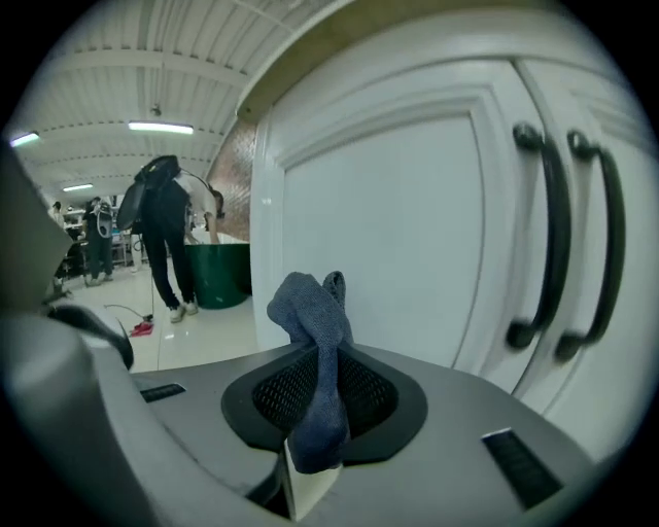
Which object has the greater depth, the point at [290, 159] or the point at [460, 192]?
point at [290, 159]

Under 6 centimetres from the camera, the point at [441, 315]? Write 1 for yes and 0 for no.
0

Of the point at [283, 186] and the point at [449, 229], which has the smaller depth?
point at [449, 229]

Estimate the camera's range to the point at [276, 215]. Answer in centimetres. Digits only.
19.4

